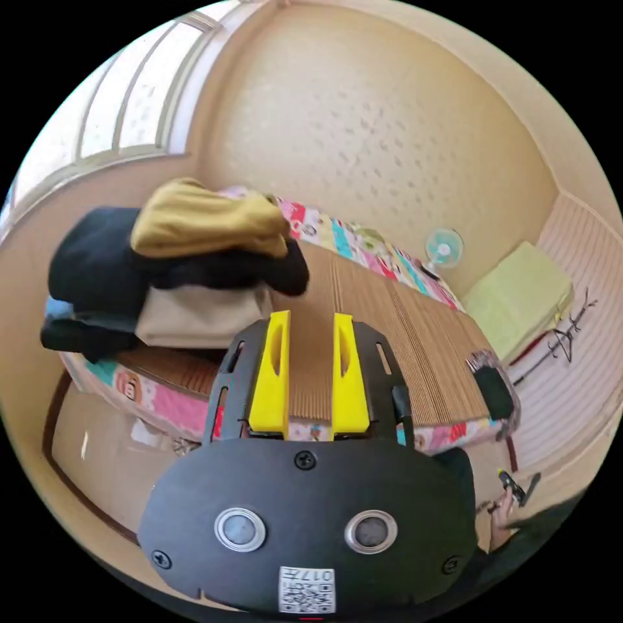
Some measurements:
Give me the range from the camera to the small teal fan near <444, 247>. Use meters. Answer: 1.340 meters.
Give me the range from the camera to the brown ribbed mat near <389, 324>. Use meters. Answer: 0.694 meters.
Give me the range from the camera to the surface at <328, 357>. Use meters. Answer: 0.475 meters.
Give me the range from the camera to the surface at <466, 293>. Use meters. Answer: 1.976 meters.
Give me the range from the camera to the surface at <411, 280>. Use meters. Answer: 1.199 meters.
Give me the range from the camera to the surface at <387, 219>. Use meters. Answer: 1.521 meters.
